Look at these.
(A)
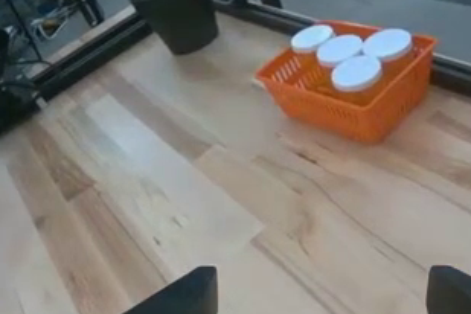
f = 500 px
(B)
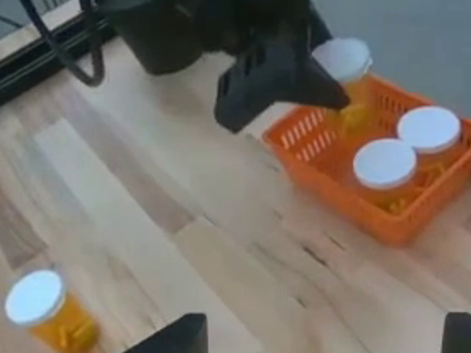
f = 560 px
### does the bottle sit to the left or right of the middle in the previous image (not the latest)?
Right.

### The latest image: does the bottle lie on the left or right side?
Left.

